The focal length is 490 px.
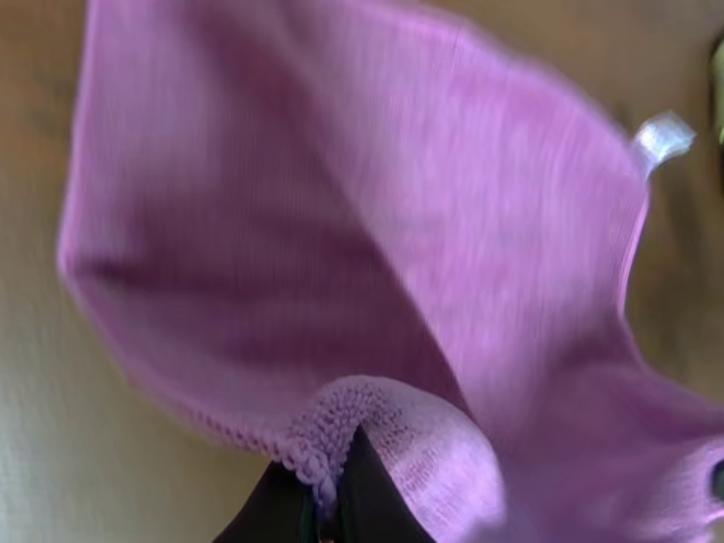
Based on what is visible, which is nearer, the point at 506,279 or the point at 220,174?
the point at 220,174

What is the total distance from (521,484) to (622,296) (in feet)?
0.440

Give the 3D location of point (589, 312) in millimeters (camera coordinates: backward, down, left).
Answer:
(-299, 25, -133)

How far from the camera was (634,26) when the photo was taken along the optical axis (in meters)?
0.336

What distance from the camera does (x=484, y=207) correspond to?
0.871ft

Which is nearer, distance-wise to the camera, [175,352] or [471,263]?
[175,352]

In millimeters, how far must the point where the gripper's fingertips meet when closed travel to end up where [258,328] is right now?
112

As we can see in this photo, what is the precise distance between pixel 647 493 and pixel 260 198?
0.701ft

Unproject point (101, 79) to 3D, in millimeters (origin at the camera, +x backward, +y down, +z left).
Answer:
(-173, -71, 96)

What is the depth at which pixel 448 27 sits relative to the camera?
0.249m

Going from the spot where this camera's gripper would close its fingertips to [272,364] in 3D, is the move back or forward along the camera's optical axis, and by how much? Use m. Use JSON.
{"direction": "forward", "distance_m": 0.105}

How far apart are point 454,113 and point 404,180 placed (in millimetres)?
45

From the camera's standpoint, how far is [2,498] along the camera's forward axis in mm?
159

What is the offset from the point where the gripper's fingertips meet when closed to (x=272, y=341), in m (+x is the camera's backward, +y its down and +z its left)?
(-0.108, -0.004, 0.029)

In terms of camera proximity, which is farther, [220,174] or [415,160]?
[415,160]

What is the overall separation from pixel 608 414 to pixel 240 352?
0.621 feet

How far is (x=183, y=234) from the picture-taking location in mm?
189

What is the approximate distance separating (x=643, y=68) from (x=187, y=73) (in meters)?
0.304

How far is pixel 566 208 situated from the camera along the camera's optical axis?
0.290 m

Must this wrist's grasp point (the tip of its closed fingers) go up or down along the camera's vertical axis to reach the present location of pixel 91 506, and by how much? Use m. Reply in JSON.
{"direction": "down", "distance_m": 0.054}

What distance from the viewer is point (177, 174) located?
7.41 inches

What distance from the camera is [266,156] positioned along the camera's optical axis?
0.207 m

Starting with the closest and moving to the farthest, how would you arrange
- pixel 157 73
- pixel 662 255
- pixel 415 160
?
pixel 157 73 < pixel 415 160 < pixel 662 255

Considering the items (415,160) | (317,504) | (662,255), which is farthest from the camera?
(662,255)

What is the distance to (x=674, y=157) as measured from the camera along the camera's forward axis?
14.10 inches

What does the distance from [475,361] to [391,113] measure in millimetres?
134

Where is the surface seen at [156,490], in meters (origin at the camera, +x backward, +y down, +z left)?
(-0.185, 0.086, 0.081)
